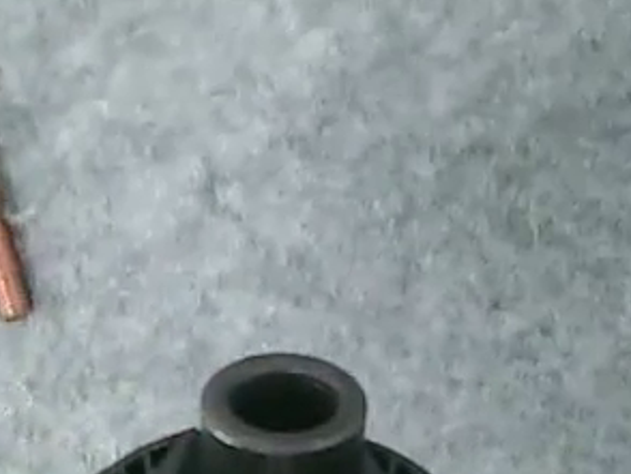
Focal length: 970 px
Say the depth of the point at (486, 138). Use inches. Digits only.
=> 9.3
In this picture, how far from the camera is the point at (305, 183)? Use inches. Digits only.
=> 9.9
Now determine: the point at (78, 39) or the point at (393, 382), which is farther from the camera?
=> point at (78, 39)
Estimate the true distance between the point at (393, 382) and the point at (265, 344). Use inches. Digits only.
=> 1.4
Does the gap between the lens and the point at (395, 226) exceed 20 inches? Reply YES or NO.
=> NO
